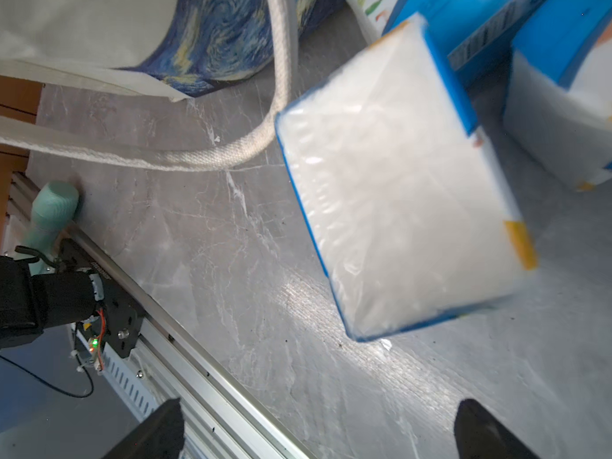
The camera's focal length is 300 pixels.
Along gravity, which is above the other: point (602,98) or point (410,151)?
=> point (410,151)
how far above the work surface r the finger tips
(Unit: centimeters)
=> around 14.9 centimeters
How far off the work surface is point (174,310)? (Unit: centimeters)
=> around 0.0 centimeters
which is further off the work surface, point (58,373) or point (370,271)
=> point (370,271)
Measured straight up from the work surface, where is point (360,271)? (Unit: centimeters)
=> around 13.1 centimeters
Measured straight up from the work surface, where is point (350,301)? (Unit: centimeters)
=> around 13.1 centimeters
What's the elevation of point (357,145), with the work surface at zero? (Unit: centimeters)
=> around 13.2 centimeters
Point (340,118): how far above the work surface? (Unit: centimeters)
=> around 13.2 centimeters
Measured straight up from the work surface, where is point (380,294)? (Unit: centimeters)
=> around 13.1 centimeters
